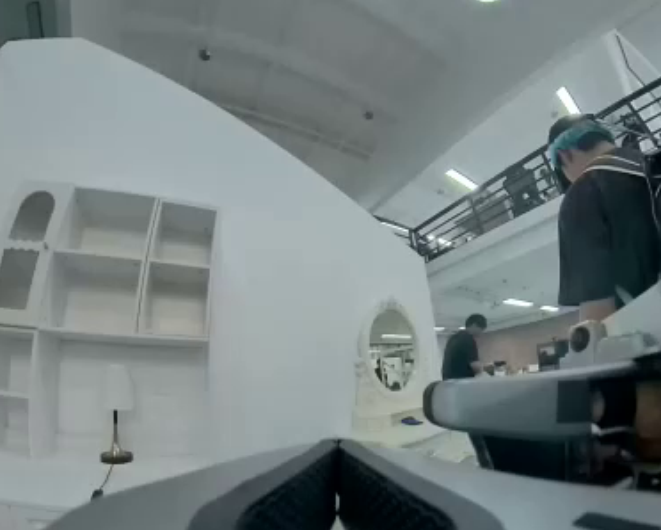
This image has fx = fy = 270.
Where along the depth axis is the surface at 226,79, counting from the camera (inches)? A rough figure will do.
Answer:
Close to 155in.
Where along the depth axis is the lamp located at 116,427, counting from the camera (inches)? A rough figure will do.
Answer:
Close to 29in.
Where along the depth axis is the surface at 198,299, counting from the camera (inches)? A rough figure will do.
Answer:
Close to 49in.
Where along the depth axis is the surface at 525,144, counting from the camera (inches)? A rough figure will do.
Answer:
Close to 171in.
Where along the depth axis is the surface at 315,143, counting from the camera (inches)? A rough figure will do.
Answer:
Close to 206in.
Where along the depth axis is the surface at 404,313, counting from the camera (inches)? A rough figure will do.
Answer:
Close to 72in.
